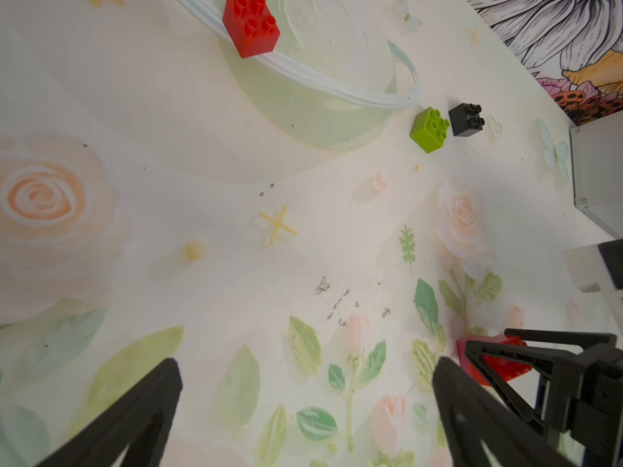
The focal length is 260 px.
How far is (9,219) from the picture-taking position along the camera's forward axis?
135mm

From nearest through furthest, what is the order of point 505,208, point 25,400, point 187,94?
point 25,400 → point 187,94 → point 505,208

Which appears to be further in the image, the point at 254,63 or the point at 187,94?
the point at 254,63

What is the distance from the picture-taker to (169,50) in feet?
0.600

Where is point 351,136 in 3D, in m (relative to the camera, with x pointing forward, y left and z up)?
(0.252, -0.038, 0.088)

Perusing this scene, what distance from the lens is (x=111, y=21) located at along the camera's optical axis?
168 mm

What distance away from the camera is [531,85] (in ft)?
1.531

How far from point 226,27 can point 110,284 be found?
195 mm

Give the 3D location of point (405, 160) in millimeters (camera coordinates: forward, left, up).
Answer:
(284, -102, 75)

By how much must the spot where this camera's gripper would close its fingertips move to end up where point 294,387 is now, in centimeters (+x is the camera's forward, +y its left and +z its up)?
(9.7, 1.2, -5.7)

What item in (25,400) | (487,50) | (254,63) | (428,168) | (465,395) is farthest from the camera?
(487,50)

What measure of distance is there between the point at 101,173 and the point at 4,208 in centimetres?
4.5

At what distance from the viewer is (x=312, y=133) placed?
0.759 feet

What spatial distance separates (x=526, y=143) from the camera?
42.5cm

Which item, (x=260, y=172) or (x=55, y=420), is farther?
(x=260, y=172)

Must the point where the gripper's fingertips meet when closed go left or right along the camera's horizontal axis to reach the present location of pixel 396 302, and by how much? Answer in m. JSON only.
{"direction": "right", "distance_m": 0.081}

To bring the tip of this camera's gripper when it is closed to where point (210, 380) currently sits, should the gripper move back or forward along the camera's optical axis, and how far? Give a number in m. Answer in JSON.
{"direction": "forward", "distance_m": 0.072}

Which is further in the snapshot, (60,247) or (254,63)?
(254,63)

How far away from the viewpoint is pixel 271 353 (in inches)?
7.47

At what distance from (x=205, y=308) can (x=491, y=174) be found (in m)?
0.391

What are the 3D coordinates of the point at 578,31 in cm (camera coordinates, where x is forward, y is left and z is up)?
(40.7, -42.0, 29.8)

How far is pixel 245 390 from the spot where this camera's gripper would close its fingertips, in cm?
10.5

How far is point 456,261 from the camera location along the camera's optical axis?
0.985 ft

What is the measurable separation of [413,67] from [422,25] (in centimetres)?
7.1

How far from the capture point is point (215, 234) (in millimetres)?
182

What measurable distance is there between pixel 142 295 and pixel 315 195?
141mm

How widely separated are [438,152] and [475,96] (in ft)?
0.450
